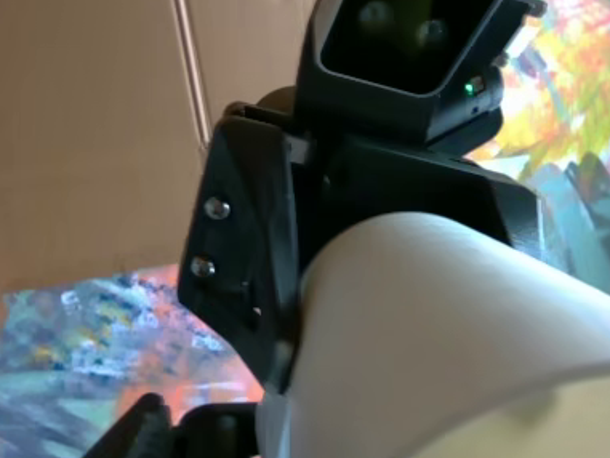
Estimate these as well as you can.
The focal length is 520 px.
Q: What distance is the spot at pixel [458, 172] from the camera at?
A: roughly 177 millimetres
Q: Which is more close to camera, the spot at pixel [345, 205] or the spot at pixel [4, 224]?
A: the spot at pixel [345, 205]
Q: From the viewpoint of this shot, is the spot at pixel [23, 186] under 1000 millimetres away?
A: yep
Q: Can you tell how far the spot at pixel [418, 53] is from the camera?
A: roughly 164 millimetres
